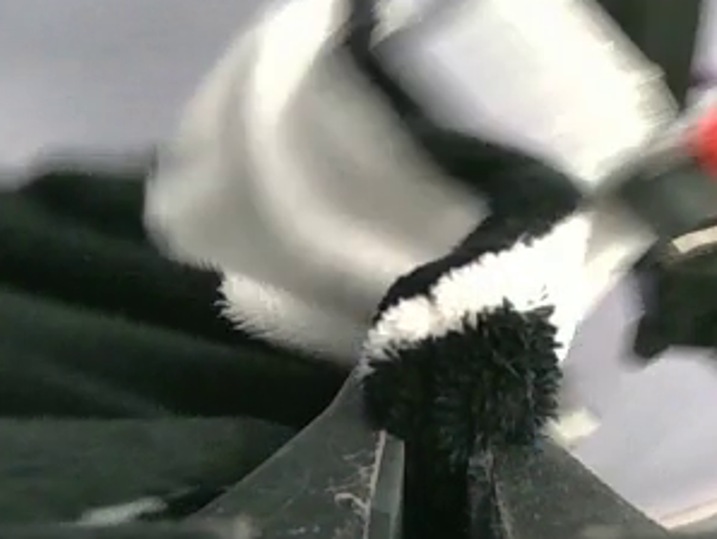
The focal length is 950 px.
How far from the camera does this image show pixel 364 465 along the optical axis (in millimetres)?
92

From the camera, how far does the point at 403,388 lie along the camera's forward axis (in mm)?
103

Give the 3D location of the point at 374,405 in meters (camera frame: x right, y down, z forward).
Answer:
(0.002, 0.015, 0.108)

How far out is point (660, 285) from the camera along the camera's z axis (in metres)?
0.250

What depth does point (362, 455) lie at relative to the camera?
0.095m

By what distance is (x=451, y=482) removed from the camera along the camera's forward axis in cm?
9.3

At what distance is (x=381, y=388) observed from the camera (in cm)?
10.5

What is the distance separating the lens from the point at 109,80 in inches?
20.80

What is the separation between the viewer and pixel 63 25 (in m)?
0.508

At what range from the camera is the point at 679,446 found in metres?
0.731
